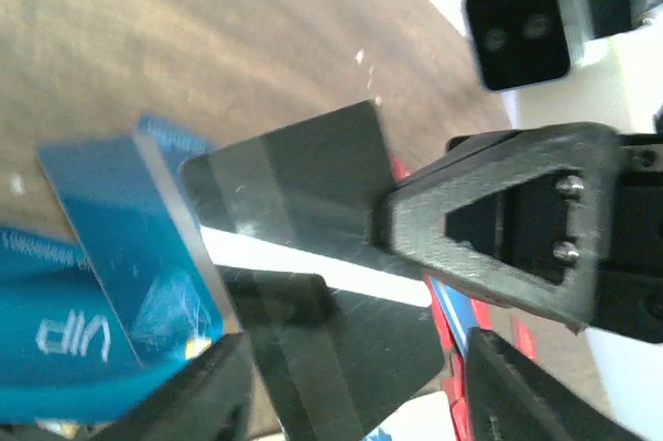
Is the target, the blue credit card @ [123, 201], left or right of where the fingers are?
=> left
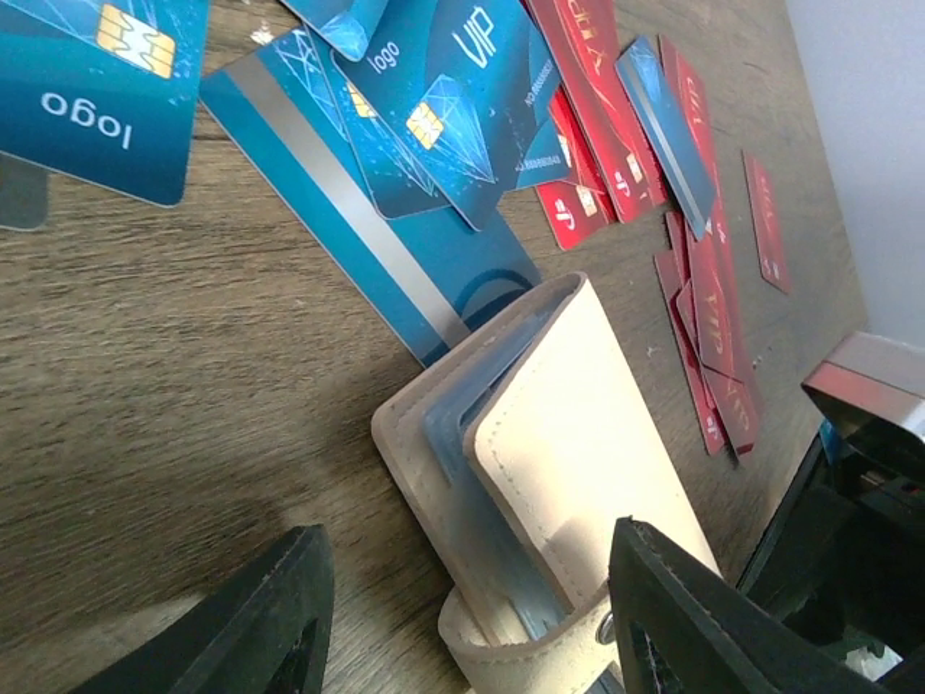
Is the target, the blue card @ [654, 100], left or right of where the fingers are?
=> right
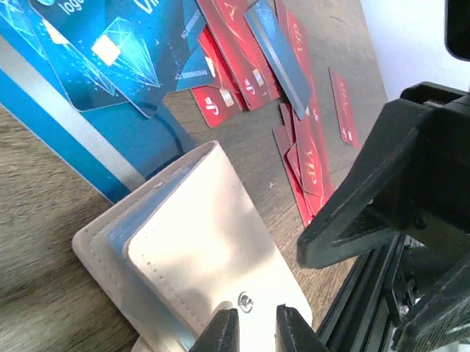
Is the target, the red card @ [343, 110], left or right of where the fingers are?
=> right
